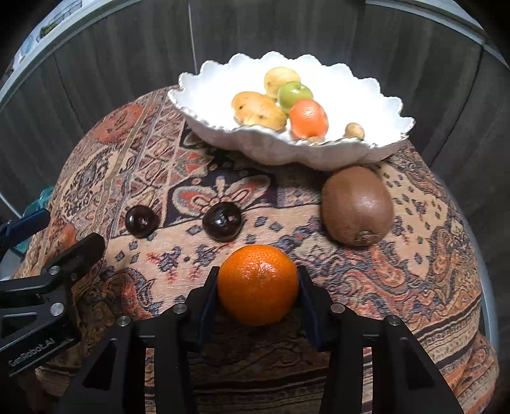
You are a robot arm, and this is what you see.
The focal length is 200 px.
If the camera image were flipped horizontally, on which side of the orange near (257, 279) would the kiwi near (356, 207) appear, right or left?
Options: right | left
left
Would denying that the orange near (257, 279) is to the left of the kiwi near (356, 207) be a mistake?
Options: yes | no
yes
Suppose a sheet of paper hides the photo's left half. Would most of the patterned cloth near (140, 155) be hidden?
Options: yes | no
yes
